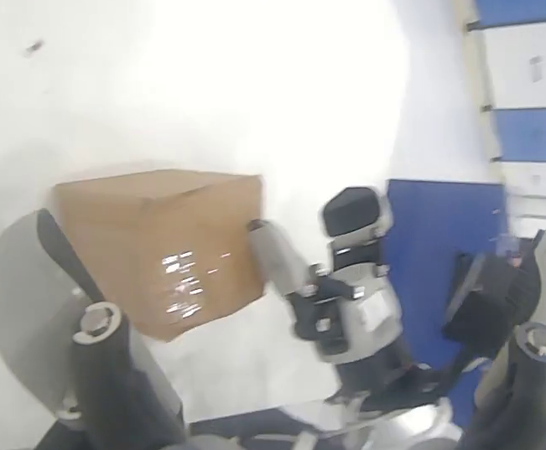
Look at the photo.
Q1. Need the farther of the point at <349, 365> and the point at <491, 120> from the camera.
A1. point at <491, 120>

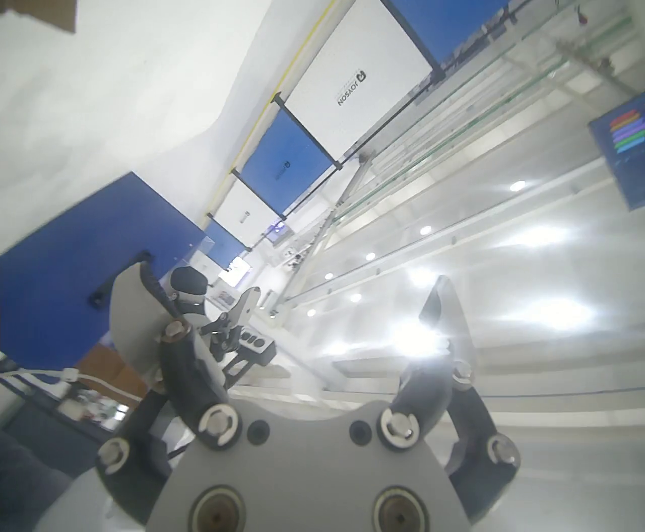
Q2. Need the farther of the point at <499, 386> and the point at <302, 125> from the camera.
A2. point at <499, 386>

